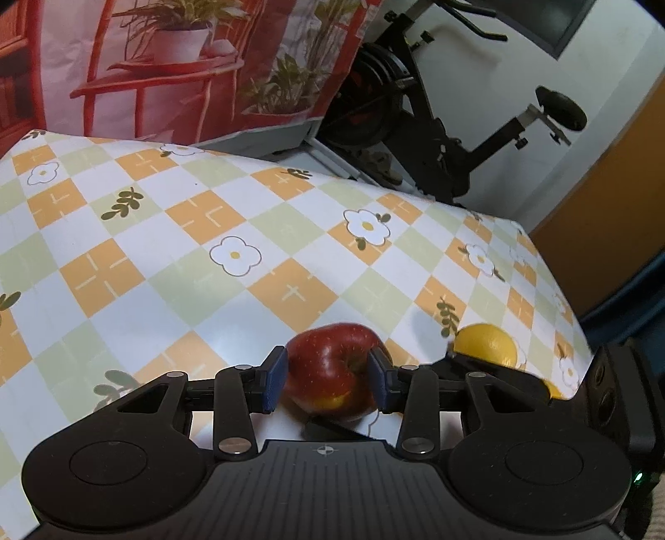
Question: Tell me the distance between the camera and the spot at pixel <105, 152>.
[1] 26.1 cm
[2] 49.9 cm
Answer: 1

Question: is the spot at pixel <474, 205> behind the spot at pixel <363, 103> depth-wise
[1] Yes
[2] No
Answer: 1

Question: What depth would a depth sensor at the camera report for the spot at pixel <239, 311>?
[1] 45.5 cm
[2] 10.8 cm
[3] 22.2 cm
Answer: 3

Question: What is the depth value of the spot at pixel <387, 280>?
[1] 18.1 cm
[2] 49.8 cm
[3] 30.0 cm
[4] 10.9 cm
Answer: 3

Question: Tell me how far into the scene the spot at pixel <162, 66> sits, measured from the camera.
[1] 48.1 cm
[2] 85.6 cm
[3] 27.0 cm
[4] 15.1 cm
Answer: 1

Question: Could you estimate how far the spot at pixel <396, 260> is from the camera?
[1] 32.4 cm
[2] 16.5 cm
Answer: 1

